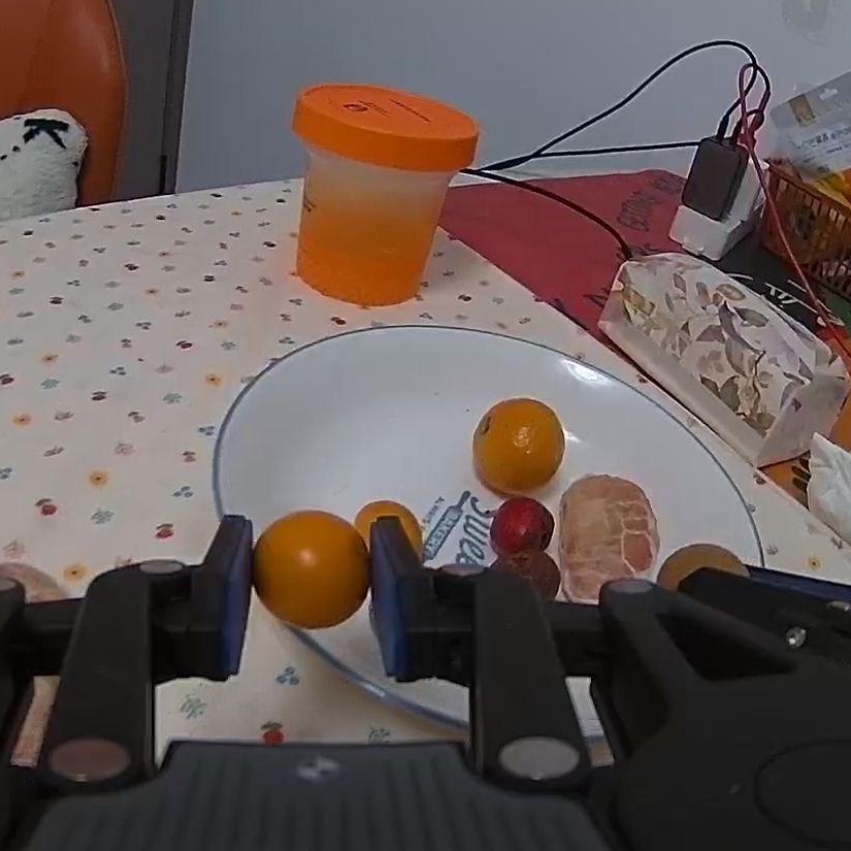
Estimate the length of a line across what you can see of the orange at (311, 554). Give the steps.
True size ≈ 2.3 cm
Endpoints: (311, 511), (311, 628)
Apparent size = 628 - 511 = 117 px
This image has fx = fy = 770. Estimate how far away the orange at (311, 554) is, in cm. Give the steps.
Depth = focal length * true size / apparent size = 770 * 2.3 / 117 = 15.1 cm
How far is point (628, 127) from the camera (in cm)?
91.5
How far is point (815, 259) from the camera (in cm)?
63.2
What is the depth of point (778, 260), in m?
0.66
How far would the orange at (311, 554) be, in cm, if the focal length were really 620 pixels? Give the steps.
Depth = focal length * true size / apparent size = 620 * 2.3 / 117 = 12.2 cm
